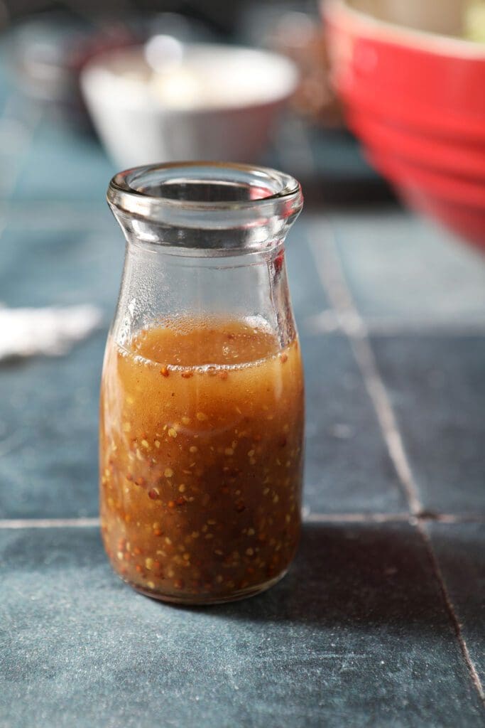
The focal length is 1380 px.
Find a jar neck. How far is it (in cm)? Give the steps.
Pixel: (203, 290)
Edges: (121, 290), (289, 291)
Apparent span = sqrt((289 - 121)^2 + (291 - 290)^2) = 168 px
Actual span ≈ 4.5 cm
Depth = focal length * actual span / apparent span = 1380 * 4.5 / 168 = 37.0 cm
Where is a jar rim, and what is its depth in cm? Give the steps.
Pixel: (206, 205)
Edges: (109, 202), (300, 210)
Apparent span = sqrt((300 - 109)^2 + (210 - 202)^2) = 191 px
Actual span ≈ 5.0 cm
Depth = focal length * actual span / apparent span = 1380 * 5.0 / 191 = 36.1 cm
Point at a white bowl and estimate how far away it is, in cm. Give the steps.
Pixel: (187, 102)
Edges: (89, 109), (292, 92)
Apparent span = sqrt((292 - 89)^2 + (109 - 92)^2) = 204 px
Actual span ≈ 10.2 cm
Depth = focal length * actual span / apparent span = 1380 * 10.2 / 204 = 69.0 cm
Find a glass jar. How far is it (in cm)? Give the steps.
Pixel: (202, 384)
Edges: (199, 603), (209, 162)
Apparent span = sqrt((209 - 199)^2 + (603 - 162)^2) = 441 px
Actual span ≈ 11.9 cm
Depth = focal length * actual span / apparent span = 1380 * 11.9 / 441 = 37.2 cm
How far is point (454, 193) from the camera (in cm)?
53.2
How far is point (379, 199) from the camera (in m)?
0.720
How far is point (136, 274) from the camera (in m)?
0.376
